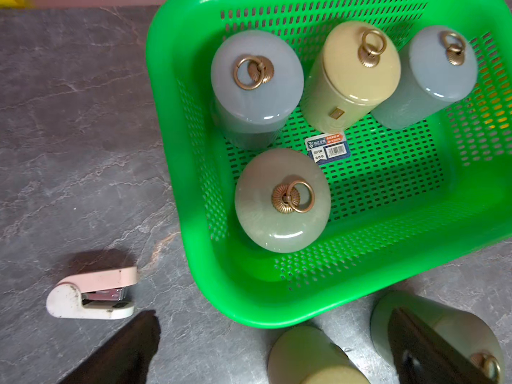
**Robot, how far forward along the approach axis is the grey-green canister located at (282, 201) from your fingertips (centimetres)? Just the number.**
9.5

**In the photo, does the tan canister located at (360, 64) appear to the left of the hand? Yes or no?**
No.

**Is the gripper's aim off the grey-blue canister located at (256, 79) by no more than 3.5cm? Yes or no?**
No.

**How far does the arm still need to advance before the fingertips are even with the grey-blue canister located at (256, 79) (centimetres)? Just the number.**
14.7

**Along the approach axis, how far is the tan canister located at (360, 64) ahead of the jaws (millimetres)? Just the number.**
177

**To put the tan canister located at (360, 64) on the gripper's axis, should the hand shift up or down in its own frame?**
up

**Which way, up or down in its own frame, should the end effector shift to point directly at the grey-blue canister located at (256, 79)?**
up

